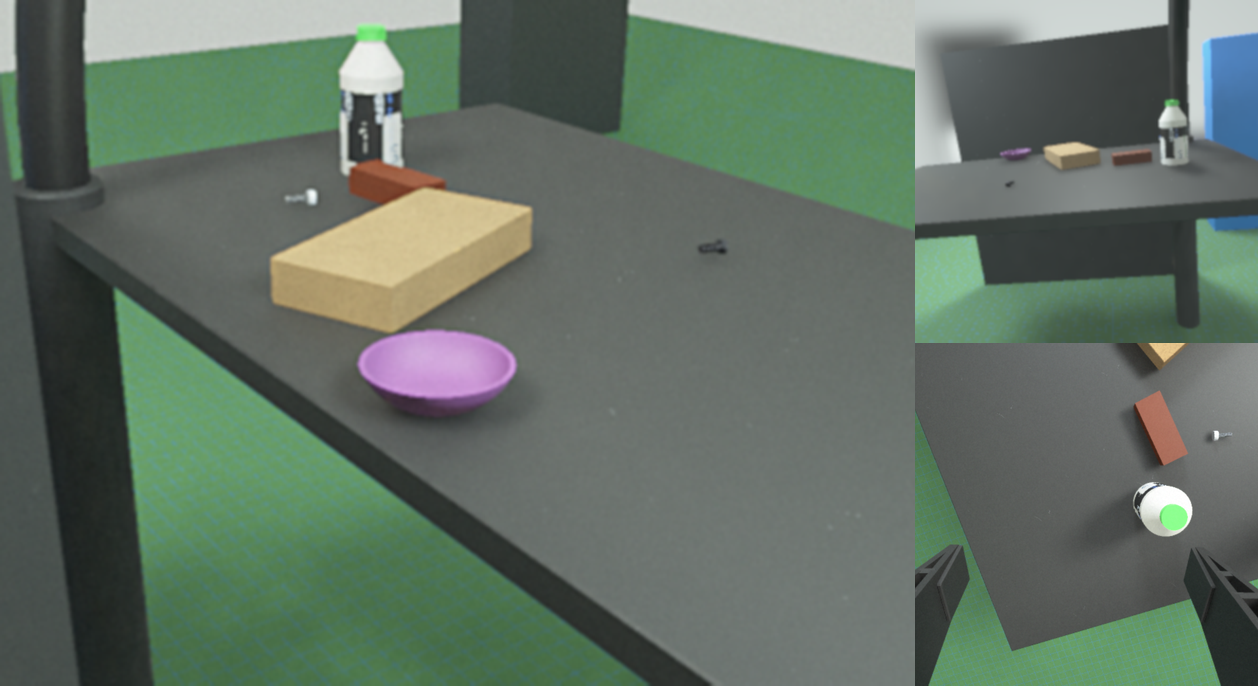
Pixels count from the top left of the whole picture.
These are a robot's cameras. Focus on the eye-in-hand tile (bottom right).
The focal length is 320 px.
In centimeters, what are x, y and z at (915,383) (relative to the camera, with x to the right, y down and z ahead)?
(-27.6, -21.2, 50.7)

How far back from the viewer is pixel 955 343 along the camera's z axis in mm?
495

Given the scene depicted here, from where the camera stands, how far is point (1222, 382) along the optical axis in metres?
0.485

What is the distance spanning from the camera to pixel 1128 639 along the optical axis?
1.323 m

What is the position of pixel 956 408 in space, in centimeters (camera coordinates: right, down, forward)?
(-21.2, -17.2, 51.0)

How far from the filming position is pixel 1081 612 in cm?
55.3

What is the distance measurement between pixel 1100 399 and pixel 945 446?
26.6 centimetres

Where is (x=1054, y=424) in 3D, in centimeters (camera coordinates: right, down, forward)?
(-5.1, -14.5, 50.7)

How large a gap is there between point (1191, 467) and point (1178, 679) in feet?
3.800

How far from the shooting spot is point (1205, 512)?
1.693 feet

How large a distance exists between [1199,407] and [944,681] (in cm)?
151.6

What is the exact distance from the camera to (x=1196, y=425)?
1.628 feet

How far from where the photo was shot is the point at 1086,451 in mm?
511

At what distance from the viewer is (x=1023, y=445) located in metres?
0.514

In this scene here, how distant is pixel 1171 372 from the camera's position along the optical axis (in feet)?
1.595
